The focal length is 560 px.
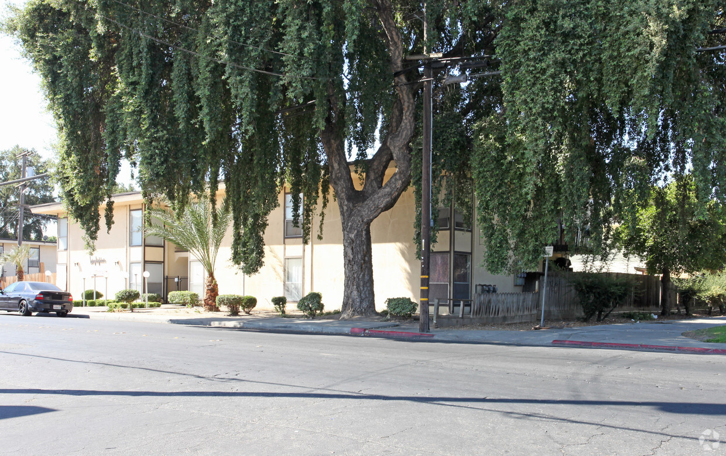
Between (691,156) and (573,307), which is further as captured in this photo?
(573,307)

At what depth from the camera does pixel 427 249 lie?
18.0 m

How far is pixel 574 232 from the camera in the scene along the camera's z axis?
1878 cm

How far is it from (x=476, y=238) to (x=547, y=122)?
10093 mm

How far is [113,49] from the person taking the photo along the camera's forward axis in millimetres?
21688

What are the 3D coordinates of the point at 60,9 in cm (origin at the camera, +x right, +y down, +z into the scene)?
(-1132, -818, 2112)

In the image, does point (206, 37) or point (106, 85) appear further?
point (106, 85)

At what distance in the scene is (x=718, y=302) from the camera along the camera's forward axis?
3120 centimetres

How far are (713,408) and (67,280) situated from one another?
41205 mm

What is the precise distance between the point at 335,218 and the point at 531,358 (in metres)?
17.2

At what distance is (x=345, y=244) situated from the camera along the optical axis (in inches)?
845

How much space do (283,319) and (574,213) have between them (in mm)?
11980

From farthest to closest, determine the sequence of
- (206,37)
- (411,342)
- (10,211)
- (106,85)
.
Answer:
(10,211) > (106,85) > (206,37) > (411,342)

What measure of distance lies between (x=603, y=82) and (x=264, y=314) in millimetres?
17566

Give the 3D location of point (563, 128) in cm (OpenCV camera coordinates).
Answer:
(580, -288, 1631)

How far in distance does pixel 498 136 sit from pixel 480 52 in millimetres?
4492

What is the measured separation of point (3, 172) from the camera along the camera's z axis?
6775cm

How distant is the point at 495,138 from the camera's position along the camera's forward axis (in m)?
17.1

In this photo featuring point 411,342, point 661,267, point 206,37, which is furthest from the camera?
point 661,267

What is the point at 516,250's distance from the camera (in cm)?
1764

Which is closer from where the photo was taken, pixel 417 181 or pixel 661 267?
pixel 417 181

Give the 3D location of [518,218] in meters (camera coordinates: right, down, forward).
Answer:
(4.75, -0.29, 17.25)

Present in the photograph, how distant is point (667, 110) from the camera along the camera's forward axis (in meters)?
16.0
